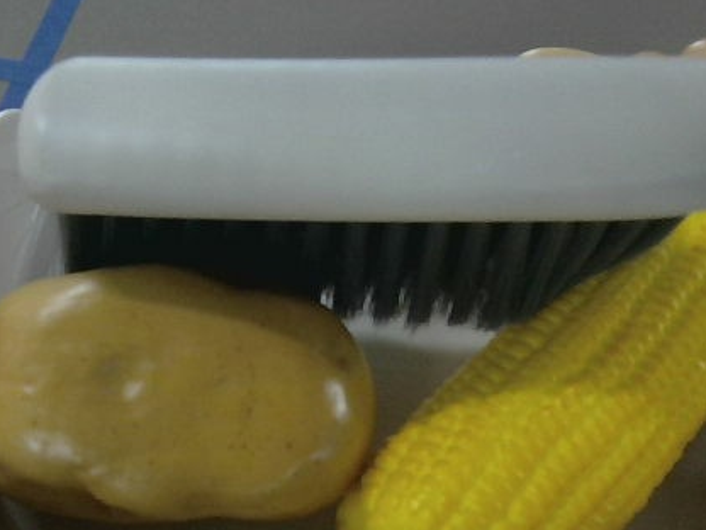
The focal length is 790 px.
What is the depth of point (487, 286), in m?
0.18
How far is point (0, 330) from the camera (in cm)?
16.8
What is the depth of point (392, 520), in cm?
16.0
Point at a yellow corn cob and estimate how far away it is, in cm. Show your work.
Pixel: (487, 508)
Opposite edges: (460, 371), (635, 513)
Span in pixels = sqrt((635 - 460)^2 + (513 - 371)^2) = 225 px
Real span: about 4.8 cm
Distance = focal length * real span / span in pixels = 790 * 4.8 / 225 = 16.9 cm
